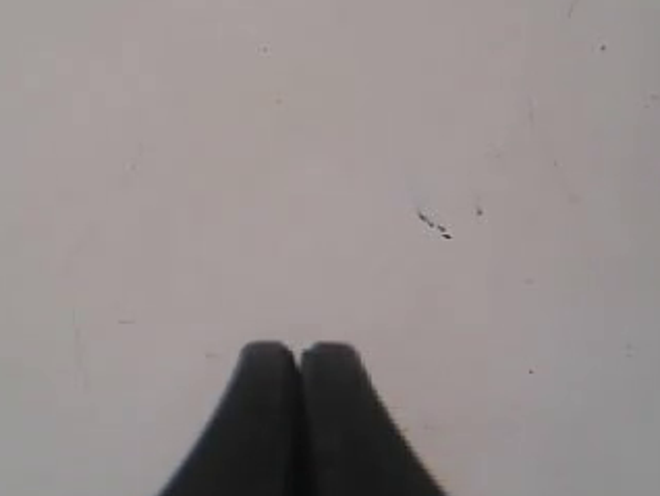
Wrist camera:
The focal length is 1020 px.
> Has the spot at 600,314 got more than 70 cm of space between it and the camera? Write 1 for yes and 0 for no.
0
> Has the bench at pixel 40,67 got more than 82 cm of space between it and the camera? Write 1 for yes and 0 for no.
0
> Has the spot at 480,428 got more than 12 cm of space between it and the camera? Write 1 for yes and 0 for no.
1
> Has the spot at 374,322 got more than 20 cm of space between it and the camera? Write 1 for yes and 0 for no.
1
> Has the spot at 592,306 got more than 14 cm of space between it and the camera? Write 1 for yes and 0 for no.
1
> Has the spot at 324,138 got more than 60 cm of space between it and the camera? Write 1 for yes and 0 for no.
0
